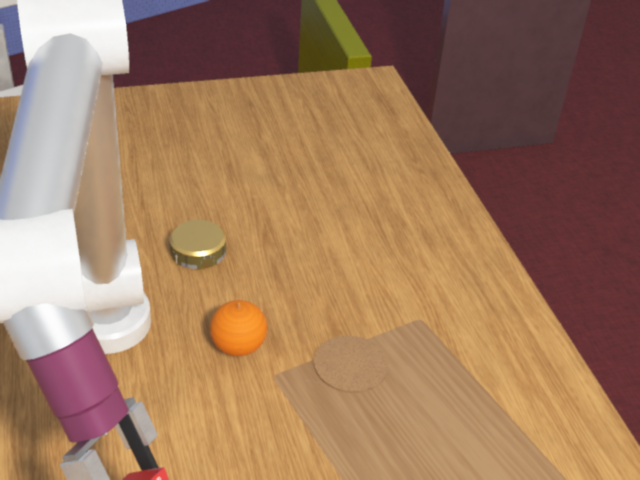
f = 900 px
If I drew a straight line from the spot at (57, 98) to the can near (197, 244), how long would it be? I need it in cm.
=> approx. 56 centimeters
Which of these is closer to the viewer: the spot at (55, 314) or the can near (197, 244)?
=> the spot at (55, 314)
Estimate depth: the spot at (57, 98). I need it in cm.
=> approx. 81 centimeters
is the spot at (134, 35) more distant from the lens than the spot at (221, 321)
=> yes
